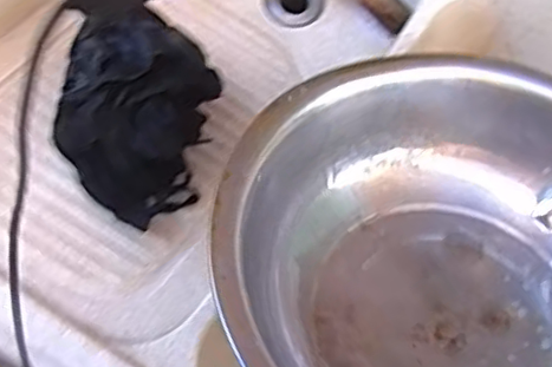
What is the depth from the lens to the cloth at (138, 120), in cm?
58.5
